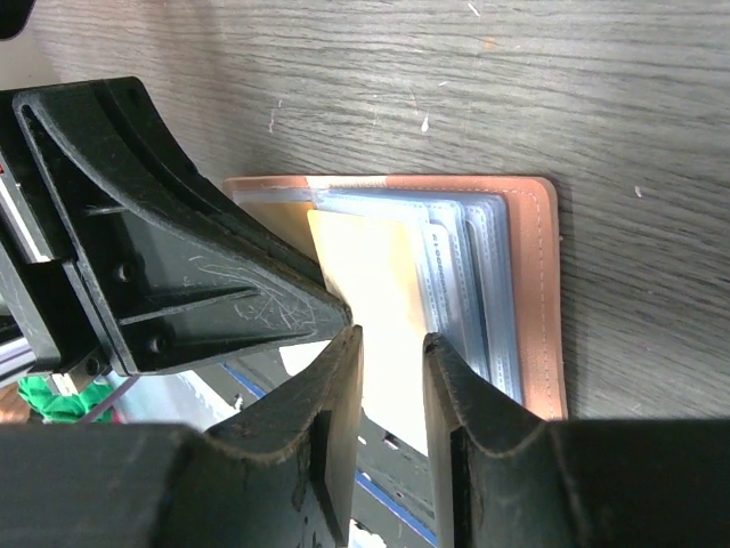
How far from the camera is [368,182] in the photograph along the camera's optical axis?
165mm

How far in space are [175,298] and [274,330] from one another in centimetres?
3.7

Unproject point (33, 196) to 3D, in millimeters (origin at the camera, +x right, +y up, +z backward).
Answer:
(-99, 23, -154)

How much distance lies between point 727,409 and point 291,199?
0.511 feet

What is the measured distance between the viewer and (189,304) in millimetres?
179

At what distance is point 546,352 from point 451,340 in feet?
0.093

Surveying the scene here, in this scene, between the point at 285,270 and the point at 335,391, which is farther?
the point at 285,270

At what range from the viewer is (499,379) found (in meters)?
0.140

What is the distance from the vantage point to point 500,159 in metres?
0.125

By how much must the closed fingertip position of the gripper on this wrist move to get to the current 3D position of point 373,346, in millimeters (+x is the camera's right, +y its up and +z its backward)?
(-5, -6, -31)

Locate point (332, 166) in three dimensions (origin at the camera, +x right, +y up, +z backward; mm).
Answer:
(-11, 38, -177)

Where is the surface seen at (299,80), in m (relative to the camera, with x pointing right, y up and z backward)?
(-0.022, 0.066, -0.171)

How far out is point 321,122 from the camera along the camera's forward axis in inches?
6.77

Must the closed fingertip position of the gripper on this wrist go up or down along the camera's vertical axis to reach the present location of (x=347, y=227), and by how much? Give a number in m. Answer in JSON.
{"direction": "up", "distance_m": 0.035}

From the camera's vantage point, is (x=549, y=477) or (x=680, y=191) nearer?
(x=549, y=477)

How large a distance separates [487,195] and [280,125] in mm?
97

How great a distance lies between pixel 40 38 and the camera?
35.9cm

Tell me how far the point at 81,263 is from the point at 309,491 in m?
0.139

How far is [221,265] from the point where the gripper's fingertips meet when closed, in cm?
6.9

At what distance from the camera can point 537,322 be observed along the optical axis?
130 mm

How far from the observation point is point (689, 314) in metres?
0.104

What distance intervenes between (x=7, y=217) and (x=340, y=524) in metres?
0.137

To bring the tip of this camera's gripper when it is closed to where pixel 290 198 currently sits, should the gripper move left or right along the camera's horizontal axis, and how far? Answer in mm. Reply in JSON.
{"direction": "left", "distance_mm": 37}

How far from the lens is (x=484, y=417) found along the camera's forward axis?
0.079m

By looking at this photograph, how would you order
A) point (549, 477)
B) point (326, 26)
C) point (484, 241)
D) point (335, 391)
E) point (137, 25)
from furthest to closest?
point (137, 25) → point (326, 26) → point (484, 241) → point (335, 391) → point (549, 477)

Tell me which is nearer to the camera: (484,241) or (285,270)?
(484,241)

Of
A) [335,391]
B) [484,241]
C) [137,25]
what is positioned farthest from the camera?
[137,25]
